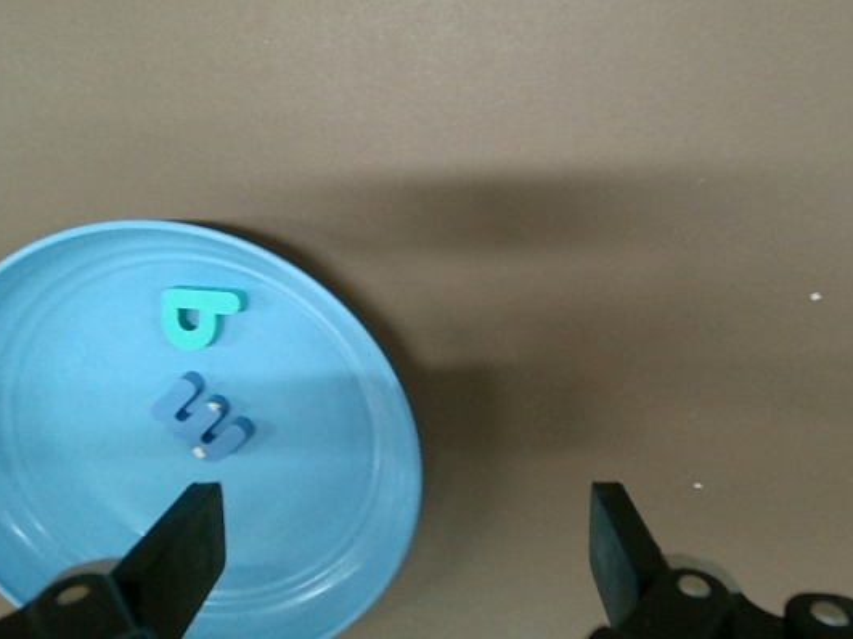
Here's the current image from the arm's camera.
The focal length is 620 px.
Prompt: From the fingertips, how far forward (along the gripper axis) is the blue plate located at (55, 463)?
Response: 0.095 metres

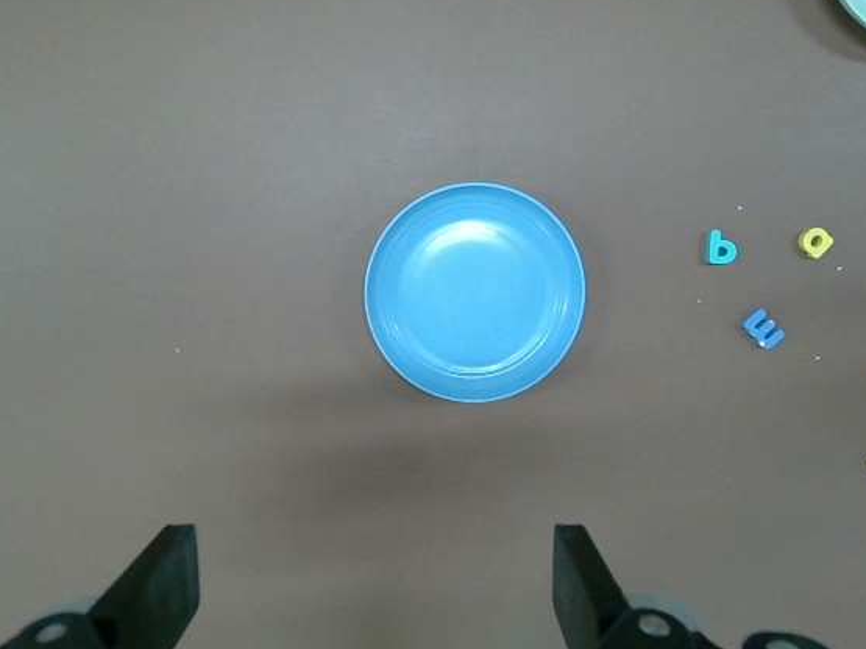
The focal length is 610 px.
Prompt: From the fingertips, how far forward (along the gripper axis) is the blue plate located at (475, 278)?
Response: 0.398 metres

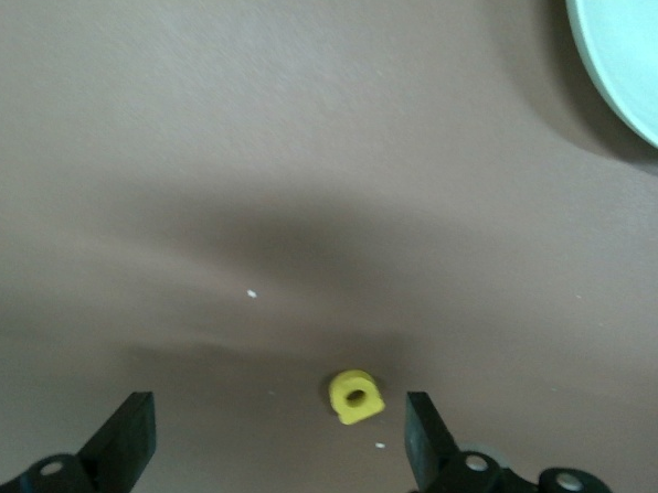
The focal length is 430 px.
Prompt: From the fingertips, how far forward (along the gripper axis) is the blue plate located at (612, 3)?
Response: 0.030 metres

